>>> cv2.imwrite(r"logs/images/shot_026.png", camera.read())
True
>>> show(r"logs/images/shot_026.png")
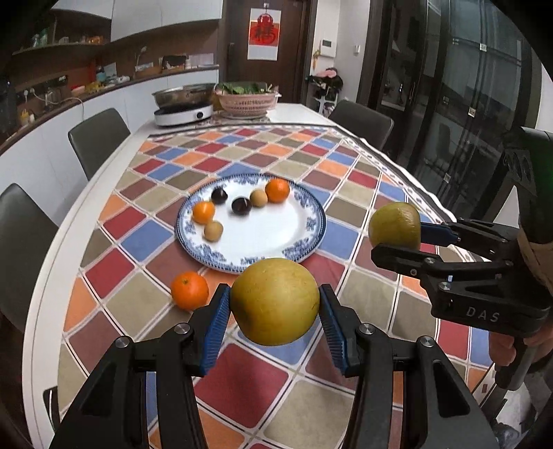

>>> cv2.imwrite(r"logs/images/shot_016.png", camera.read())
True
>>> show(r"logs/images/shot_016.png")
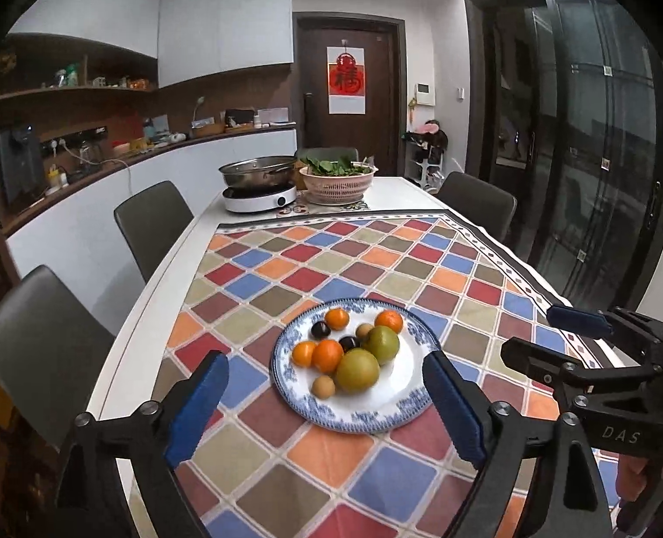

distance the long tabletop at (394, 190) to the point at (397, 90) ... 1.62 m.
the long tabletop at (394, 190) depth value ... 1.02 m.
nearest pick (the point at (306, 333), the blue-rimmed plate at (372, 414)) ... The blue-rimmed plate at (372, 414).
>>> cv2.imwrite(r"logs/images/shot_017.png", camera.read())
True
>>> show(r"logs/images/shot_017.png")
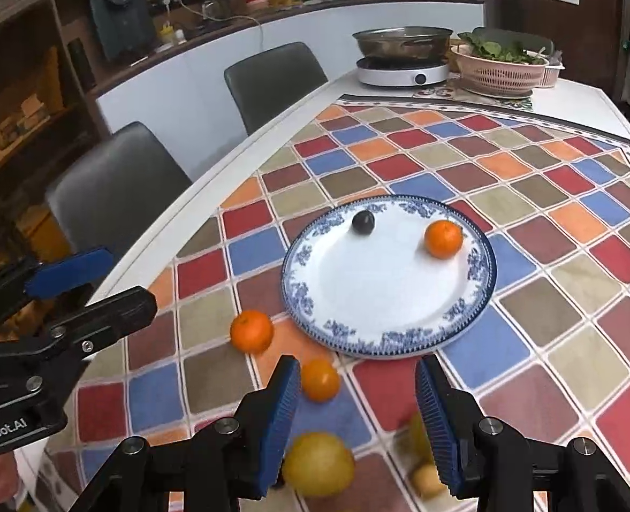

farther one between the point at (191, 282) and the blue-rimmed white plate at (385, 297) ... The point at (191, 282).
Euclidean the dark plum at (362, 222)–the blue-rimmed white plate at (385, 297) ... 0.10 m.
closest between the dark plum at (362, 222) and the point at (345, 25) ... The dark plum at (362, 222).
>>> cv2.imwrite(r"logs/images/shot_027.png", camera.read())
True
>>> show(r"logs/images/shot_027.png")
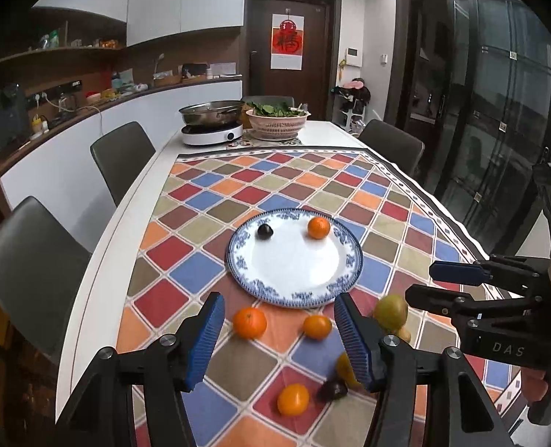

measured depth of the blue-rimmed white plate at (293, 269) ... 0.34 m.
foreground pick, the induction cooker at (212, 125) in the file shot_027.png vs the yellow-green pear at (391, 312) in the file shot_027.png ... The yellow-green pear.
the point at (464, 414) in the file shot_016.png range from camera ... 0.07 m.
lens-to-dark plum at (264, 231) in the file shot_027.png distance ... 0.38 m.
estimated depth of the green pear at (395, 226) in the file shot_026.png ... 0.14 m.
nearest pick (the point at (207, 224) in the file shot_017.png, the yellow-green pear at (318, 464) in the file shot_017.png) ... The yellow-green pear at (318, 464) in the file shot_017.png.
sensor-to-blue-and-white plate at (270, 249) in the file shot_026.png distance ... 0.27 m.
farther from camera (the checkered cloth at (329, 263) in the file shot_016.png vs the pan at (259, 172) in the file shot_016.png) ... The pan.
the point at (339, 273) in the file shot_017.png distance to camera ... 0.34 m.
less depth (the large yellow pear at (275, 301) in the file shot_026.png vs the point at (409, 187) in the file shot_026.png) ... The large yellow pear at (275, 301) in the file shot_026.png.
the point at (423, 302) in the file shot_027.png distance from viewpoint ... 0.13 m.
